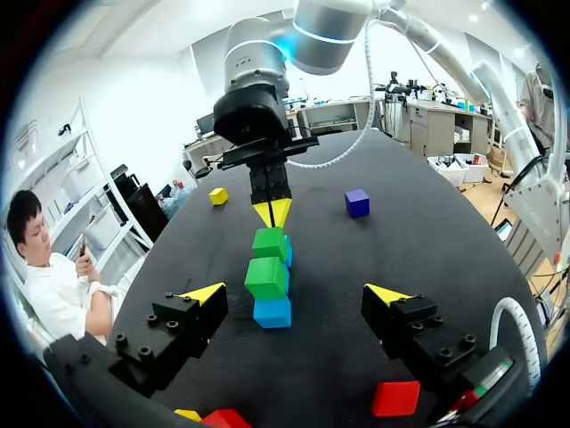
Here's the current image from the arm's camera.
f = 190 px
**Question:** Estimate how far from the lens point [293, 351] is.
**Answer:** Point [293, 351] sits about 14.9 centimetres away.

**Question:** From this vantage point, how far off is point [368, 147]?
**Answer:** 50.2 centimetres or so.

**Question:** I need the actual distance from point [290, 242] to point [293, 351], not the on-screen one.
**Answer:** My estimate is 15.5 centimetres.

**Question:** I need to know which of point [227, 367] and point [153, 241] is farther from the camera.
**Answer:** Point [153, 241] sits farther back.

